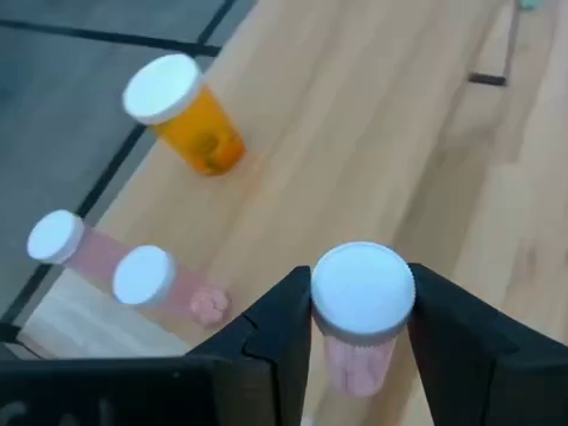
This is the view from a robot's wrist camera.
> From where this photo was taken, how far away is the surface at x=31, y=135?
Approx. 2266 mm.
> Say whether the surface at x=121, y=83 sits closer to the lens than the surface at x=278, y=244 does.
No.
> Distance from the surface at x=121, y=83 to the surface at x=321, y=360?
Approx. 2347 mm.
